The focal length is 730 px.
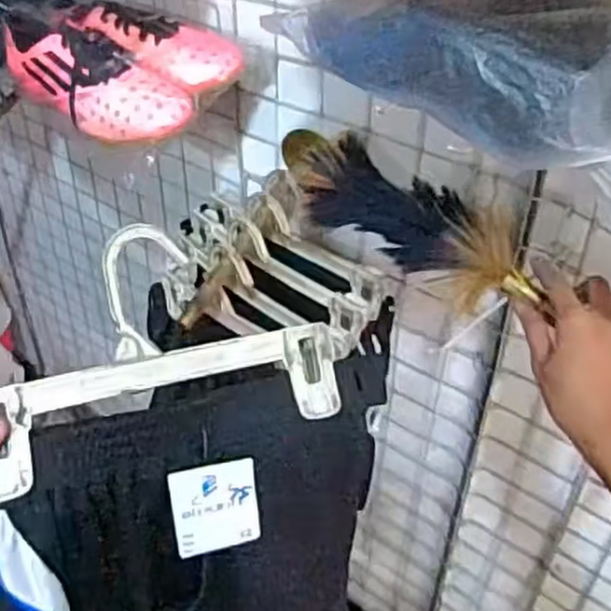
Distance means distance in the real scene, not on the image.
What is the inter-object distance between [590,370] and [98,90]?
469 mm

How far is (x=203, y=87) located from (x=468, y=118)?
29.7 cm

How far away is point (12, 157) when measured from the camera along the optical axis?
121.6cm

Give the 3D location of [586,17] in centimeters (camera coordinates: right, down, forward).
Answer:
(16.5, -17.3, 43.7)

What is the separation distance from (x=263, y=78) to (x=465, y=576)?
0.773 meters

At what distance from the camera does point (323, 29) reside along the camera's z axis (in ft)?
1.628

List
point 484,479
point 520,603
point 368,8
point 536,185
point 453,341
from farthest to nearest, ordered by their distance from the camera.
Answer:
point 520,603 → point 484,479 → point 453,341 → point 536,185 → point 368,8

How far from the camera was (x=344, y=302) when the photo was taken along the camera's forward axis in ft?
2.575

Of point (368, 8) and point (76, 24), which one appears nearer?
point (368, 8)

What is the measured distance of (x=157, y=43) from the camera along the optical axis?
0.679 meters

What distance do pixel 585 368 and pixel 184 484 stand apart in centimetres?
27.8

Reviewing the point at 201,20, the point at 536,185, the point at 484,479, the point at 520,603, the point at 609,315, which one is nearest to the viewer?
the point at 609,315

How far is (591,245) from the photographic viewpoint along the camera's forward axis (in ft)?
2.224

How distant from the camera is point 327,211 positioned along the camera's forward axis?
69.7 centimetres

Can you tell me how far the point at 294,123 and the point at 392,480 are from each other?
1.844 ft

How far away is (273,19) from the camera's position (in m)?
0.506

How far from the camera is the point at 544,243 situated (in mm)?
712

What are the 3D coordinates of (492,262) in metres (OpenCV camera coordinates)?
(0.150, -0.042, 0.640)

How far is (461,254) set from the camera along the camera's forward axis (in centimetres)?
62.3

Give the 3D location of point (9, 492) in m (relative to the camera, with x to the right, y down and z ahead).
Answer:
(-0.169, 0.104, 0.424)

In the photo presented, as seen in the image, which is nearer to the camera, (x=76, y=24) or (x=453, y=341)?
(x=76, y=24)

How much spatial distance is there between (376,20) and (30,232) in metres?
1.055
